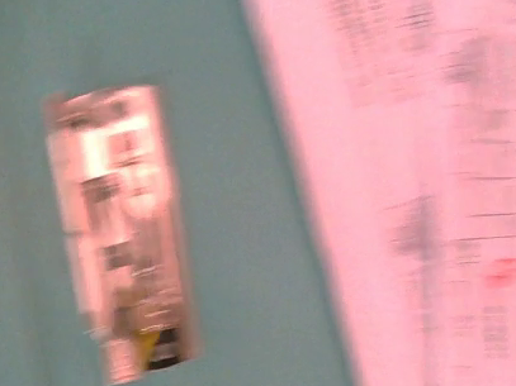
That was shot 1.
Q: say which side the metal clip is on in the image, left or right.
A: left
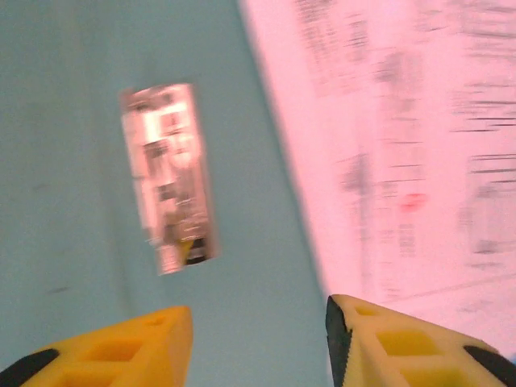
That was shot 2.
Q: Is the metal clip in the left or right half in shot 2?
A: left
